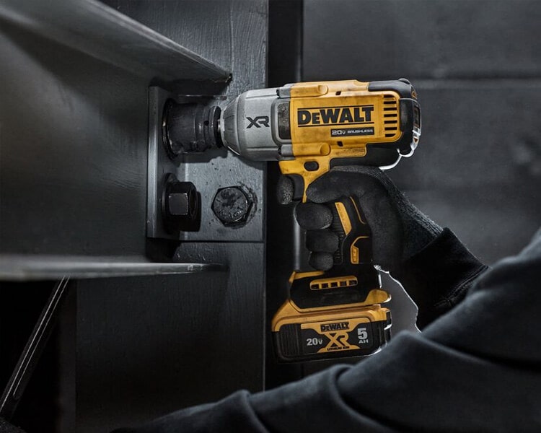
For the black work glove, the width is 10.4 cm.
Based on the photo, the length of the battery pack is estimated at 11.2 cm.
